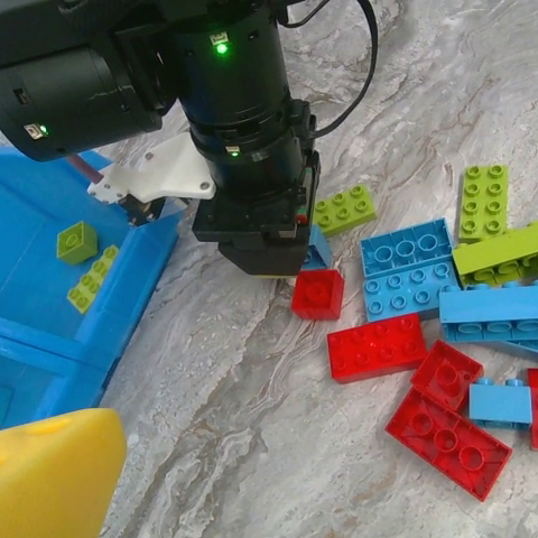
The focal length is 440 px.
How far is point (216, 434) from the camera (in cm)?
31.8
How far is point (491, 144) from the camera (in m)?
0.354
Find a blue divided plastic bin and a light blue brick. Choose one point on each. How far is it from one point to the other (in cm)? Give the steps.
Blue divided plastic bin: pixel (35, 348), depth ≈ 30.7 cm
Light blue brick: pixel (497, 406), depth ≈ 23.7 cm
Gap in the image plane ≈ 29.9 cm
Depth gap = 30.7 - 23.7 = 7.0 cm
Total distance = √(gap in the image plane² + depth gap²) = √(29.9² + 7.0²) = 30.7 cm
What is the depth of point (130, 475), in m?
0.326
